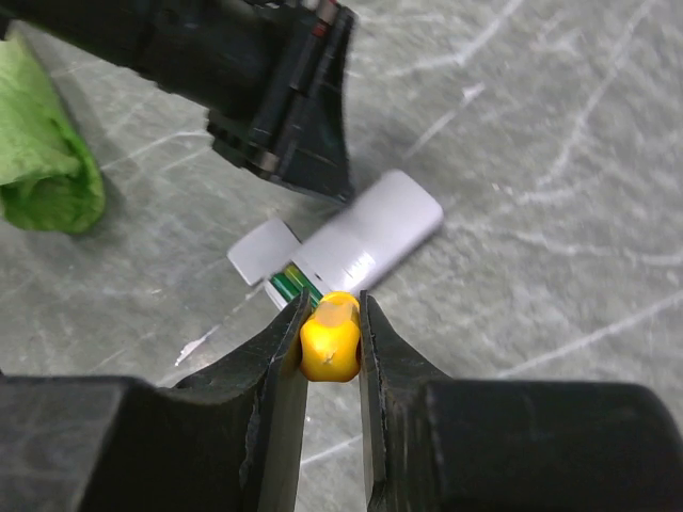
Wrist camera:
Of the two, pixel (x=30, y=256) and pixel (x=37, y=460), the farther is pixel (x=30, y=256).
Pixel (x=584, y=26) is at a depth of 14.3 inches.
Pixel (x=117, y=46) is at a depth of 6.9 inches.
